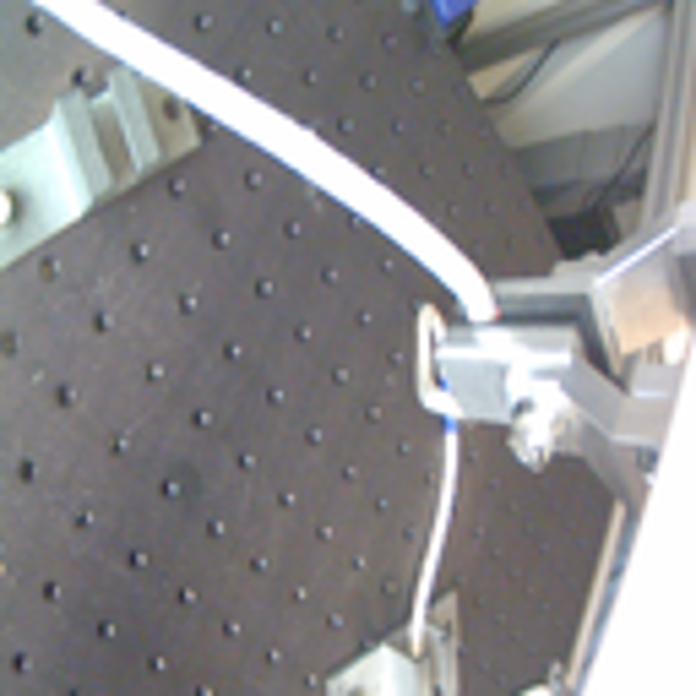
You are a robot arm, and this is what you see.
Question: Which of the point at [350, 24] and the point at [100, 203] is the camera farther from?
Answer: the point at [350, 24]

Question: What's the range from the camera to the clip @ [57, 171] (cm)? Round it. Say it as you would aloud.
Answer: nineteen centimetres

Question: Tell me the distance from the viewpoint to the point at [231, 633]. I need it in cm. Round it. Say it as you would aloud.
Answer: twenty-four centimetres

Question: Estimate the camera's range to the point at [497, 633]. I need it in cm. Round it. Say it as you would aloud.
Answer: thirty-five centimetres

